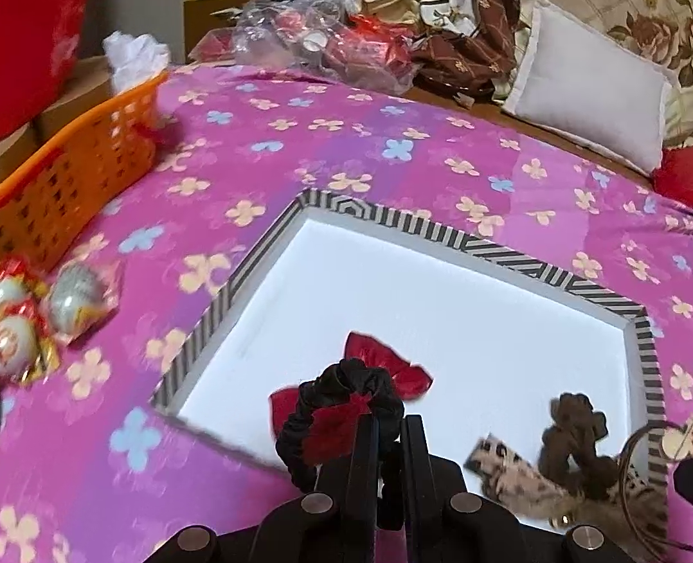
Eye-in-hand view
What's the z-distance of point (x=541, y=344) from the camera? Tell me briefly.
I'd estimate 11.3 in.
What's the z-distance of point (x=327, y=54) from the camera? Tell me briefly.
I'd estimate 29.2 in.
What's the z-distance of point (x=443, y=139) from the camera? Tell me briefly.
I'd estimate 20.9 in.
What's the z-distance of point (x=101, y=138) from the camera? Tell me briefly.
I'd estimate 12.9 in.
